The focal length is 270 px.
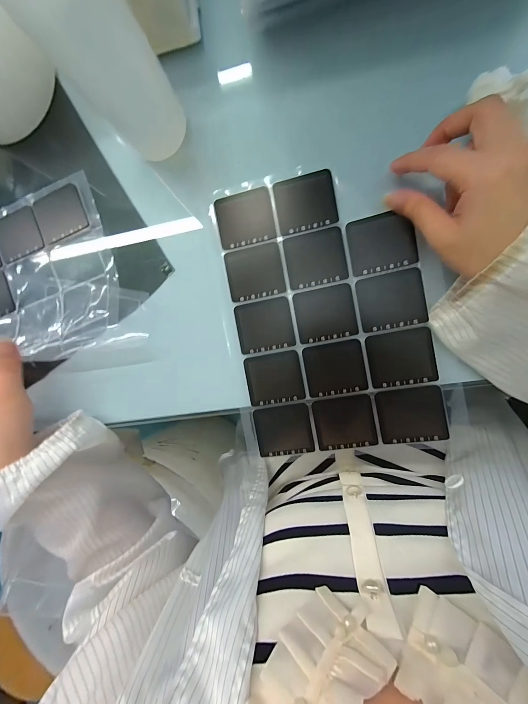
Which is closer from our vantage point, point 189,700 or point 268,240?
point 189,700

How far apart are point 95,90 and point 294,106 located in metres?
0.23

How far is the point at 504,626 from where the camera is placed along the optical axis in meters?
0.15

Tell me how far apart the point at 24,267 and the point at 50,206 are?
74mm

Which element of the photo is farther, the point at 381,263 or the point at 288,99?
the point at 288,99

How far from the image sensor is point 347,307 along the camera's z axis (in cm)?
25.2

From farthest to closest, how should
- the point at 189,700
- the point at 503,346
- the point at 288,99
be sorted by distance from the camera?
1. the point at 288,99
2. the point at 503,346
3. the point at 189,700

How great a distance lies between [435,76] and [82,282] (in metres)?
0.47

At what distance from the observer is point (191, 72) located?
0.27m

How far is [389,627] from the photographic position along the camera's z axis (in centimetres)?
17.4

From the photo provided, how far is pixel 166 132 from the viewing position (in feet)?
0.79

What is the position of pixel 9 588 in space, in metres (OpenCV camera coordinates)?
(-0.533, 0.496, 0.560)

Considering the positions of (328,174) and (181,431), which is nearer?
(328,174)

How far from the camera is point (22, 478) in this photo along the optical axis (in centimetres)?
23.4

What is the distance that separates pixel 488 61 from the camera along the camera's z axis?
0.30 metres

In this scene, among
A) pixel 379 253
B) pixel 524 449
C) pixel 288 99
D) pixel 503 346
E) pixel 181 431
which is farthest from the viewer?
pixel 181 431

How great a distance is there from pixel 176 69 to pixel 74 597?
54.9cm

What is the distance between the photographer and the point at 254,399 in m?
0.27

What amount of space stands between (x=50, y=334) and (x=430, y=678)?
15.85 inches

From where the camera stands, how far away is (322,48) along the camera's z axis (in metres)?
0.28

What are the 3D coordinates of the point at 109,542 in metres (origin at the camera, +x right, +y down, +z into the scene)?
(-0.163, 0.202, 0.283)

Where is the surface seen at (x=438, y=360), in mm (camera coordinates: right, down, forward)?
(154, 7, 236)
